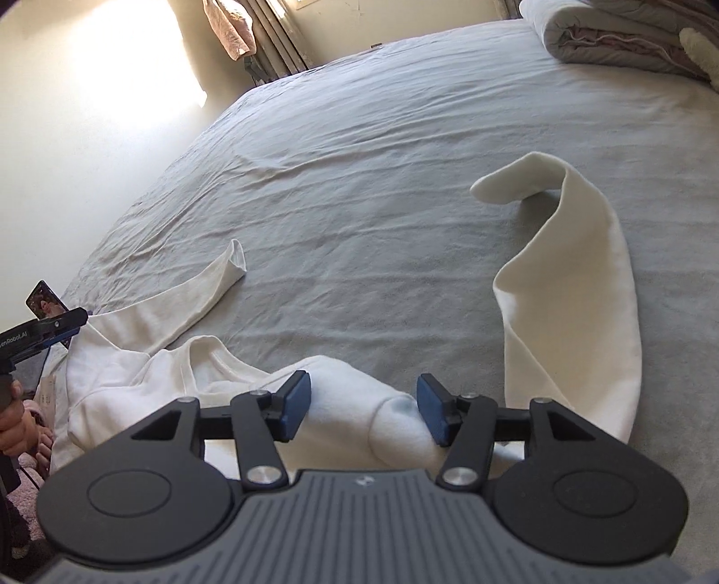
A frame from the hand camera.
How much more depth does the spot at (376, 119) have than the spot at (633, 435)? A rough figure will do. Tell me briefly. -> My estimate is 392 millimeters.
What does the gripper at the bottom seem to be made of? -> It seems to be made mostly of black plastic.
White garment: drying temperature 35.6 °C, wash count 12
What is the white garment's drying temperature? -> The white garment's drying temperature is 35.6 °C.
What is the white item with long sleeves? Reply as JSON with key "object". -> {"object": "long-sleeved top"}
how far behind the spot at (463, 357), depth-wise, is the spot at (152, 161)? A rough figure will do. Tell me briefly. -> 1402 millimeters behind.
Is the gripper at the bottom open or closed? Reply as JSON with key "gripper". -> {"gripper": "open"}
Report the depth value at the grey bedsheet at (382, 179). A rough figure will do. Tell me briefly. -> Estimated at 369 millimeters.
